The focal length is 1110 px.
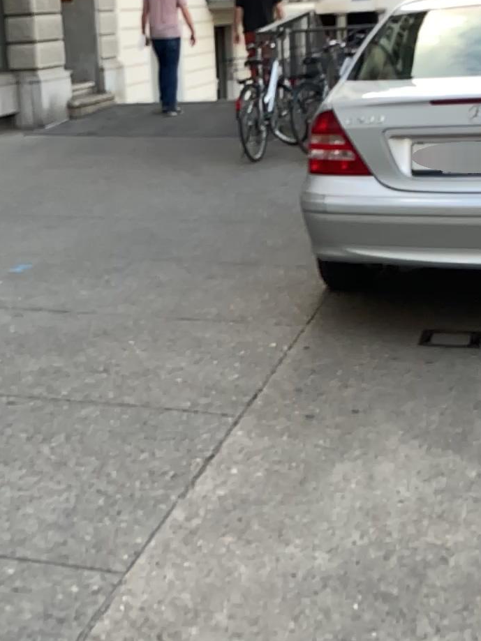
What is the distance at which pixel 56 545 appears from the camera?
3.00 m

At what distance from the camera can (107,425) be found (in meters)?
3.84

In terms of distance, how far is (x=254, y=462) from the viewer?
3.54 meters

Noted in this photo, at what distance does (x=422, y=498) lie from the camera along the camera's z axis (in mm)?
3257

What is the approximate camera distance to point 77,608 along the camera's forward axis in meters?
2.69

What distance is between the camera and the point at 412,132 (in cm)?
444

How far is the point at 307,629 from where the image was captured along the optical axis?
2600mm

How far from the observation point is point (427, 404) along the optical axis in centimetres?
400
